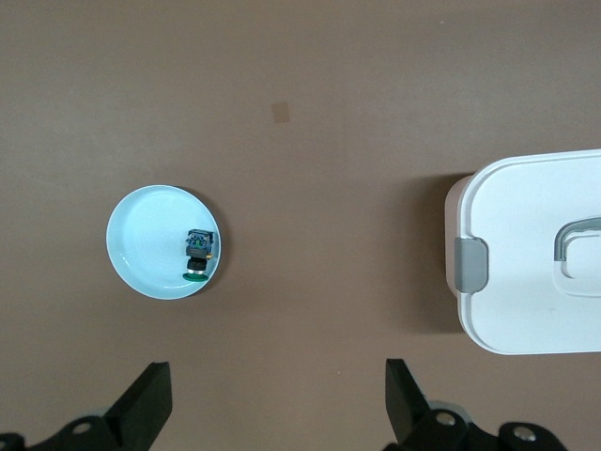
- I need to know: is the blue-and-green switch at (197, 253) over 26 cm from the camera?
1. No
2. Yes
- 2
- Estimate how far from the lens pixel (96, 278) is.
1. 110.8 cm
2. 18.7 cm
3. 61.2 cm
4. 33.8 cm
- 3
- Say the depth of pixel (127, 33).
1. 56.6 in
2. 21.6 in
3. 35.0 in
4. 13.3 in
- 2
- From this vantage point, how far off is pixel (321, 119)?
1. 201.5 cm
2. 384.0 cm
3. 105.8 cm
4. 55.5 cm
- 4
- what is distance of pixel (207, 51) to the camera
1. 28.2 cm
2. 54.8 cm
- 2
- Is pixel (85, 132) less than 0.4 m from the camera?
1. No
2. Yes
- 1
